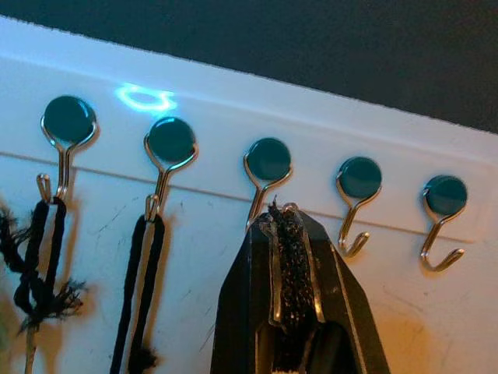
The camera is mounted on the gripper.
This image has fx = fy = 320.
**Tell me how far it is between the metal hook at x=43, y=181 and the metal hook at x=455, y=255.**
approximately 18 cm

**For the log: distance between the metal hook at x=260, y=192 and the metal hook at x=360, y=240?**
approximately 5 cm

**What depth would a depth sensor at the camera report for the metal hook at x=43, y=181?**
approximately 12 cm

